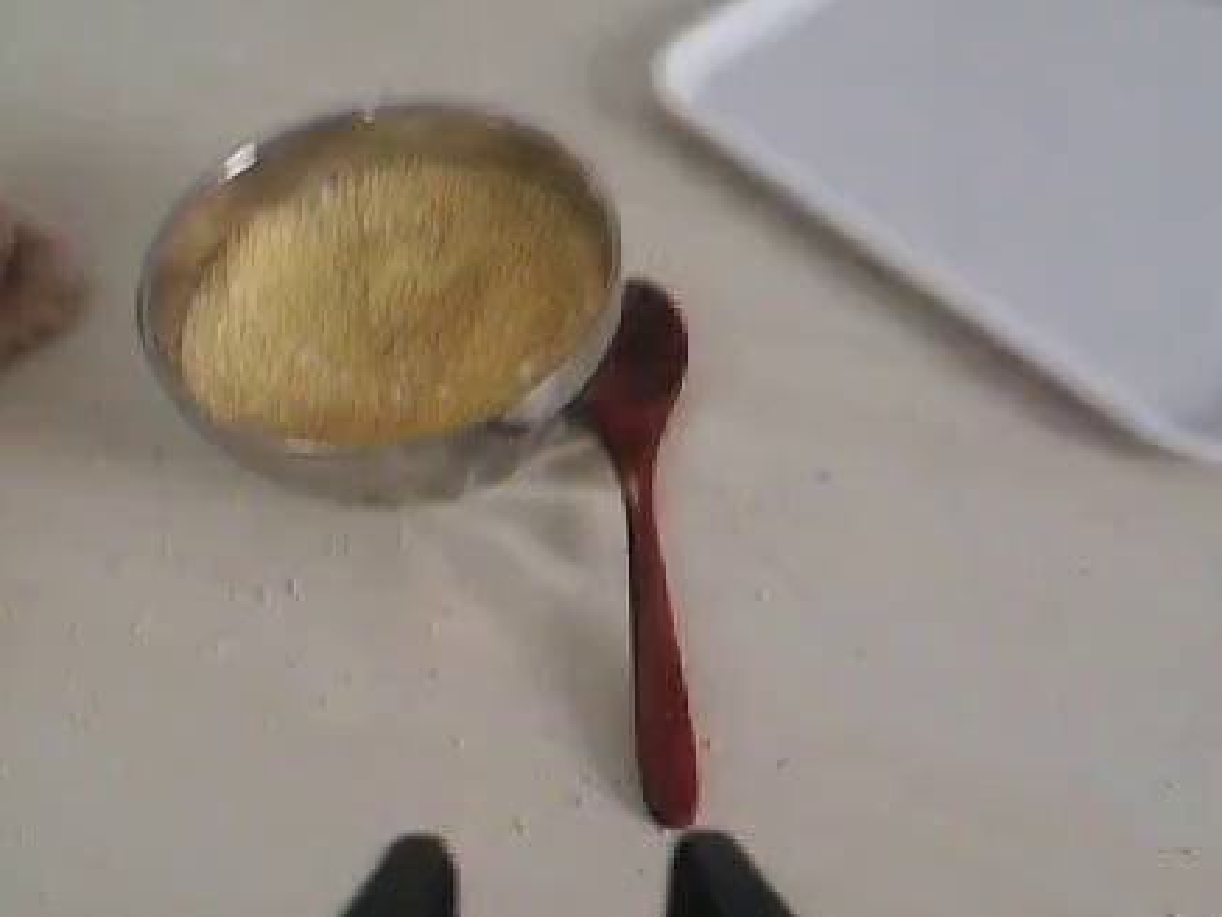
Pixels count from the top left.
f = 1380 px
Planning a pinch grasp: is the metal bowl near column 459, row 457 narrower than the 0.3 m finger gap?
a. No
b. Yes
b

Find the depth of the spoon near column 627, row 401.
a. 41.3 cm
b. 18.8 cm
a

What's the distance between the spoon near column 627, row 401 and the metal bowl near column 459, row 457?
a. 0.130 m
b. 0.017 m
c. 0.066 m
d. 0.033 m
c

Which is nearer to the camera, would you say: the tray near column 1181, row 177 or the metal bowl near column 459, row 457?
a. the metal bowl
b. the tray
a

